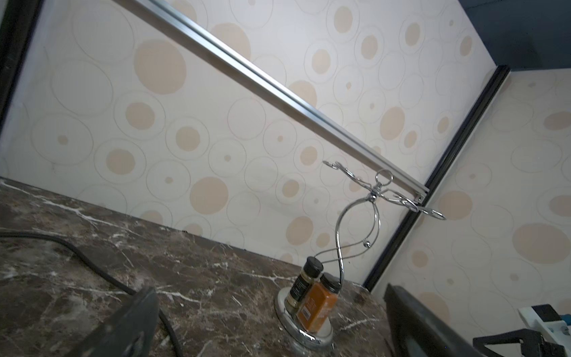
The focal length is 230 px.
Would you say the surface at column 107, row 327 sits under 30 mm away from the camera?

No

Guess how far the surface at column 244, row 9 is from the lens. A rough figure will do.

497 mm

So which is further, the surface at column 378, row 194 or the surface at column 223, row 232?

The surface at column 223, row 232

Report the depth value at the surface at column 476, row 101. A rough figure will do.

916 mm

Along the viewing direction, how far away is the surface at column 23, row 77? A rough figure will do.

385 mm

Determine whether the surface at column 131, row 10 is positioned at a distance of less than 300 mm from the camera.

No

